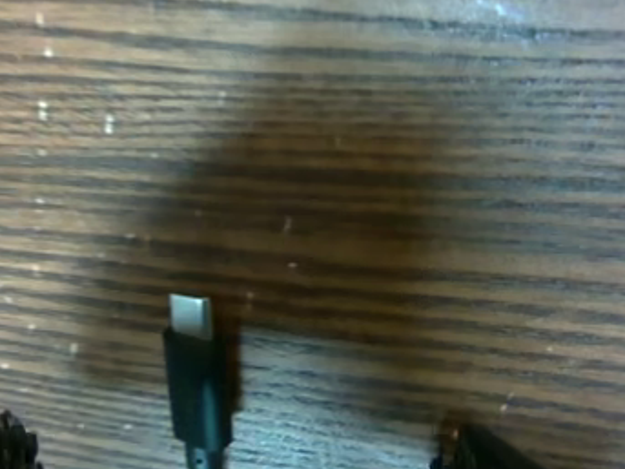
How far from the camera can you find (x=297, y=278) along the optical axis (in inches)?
4.00

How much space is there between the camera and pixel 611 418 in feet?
0.331

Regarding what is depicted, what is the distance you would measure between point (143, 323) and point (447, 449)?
0.058 meters

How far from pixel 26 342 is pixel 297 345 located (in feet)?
0.174

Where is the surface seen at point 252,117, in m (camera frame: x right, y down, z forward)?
(-0.010, -0.019, 0.097)

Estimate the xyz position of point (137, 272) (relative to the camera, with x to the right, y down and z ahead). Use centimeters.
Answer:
(-3.2, 0.7, 10.4)

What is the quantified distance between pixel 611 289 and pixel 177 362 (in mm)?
72

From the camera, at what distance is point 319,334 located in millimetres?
103

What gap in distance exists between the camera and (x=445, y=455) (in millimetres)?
105

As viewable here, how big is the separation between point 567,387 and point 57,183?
0.308 ft

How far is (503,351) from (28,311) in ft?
0.282

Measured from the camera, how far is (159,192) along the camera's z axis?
101 millimetres

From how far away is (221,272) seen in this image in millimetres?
103

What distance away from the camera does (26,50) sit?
0.099 m

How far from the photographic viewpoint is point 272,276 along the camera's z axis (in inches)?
4.02

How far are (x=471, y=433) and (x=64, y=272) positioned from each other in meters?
0.075

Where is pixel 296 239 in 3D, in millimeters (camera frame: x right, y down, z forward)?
(-3, 1, 100)

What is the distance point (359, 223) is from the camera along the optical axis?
99 millimetres
